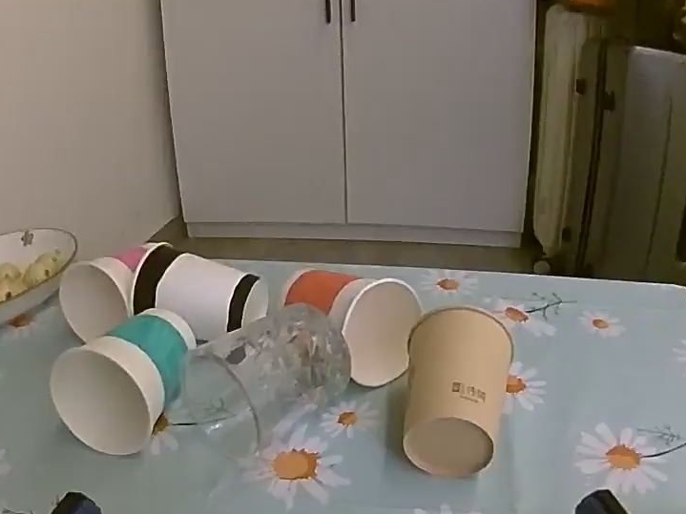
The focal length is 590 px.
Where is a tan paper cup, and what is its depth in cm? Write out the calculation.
Position in the image: (460, 344)
Edges: (454, 476), (463, 305)
Apparent size = √((463 − 454)² + (476 − 305)²) = 171 px
Real size ≈ 10.4 cm
Depth = focal length × real size ÷ apparent size = 590 × 10.4 ÷ 171 = 35.9 cm
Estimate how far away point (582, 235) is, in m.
1.172
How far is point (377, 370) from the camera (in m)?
0.401
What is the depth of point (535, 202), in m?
1.485
